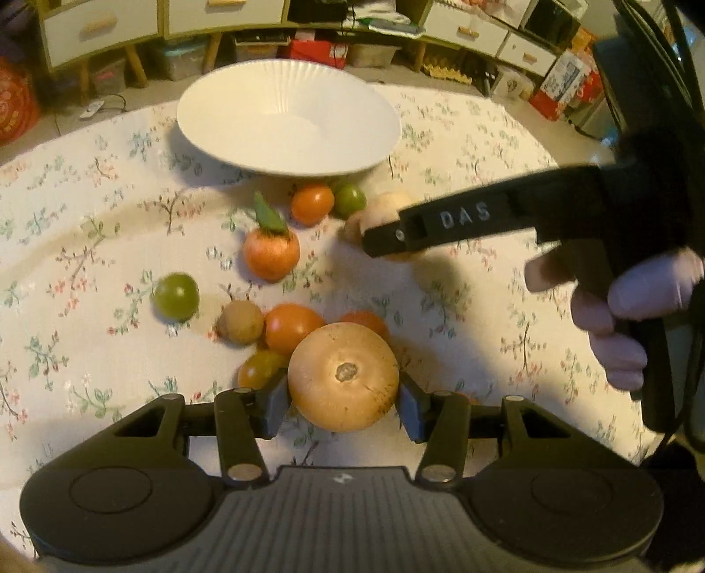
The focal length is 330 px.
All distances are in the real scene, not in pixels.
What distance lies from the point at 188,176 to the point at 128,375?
167 mm

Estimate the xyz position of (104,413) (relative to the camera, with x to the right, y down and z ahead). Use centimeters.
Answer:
(-14.6, 6.8, 15.3)

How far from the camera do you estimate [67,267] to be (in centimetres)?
18.1

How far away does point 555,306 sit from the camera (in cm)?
27.0

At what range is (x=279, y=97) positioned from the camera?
0.303 meters

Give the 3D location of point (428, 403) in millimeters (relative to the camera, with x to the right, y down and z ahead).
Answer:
(30, 35, 106)

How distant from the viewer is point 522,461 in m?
0.058

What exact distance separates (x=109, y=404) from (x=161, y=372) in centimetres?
4.3

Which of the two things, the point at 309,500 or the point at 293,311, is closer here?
the point at 309,500

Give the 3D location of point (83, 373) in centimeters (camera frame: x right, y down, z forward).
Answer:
(-16.7, 4.7, 15.9)

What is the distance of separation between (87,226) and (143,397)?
140 millimetres

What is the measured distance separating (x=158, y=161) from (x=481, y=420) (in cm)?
30.0

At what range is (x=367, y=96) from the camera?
30.4cm

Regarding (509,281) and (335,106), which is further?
(335,106)

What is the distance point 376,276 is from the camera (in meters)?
0.245

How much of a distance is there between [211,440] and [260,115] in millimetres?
299

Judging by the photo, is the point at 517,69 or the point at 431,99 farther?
the point at 517,69

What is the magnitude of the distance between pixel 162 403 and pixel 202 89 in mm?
303

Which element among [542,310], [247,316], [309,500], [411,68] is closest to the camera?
[309,500]

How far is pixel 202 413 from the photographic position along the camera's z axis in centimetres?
9.4

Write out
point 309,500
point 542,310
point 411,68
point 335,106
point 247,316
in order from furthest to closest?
point 411,68
point 335,106
point 542,310
point 247,316
point 309,500

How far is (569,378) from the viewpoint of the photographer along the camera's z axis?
23.5 cm

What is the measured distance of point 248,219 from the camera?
24.3cm
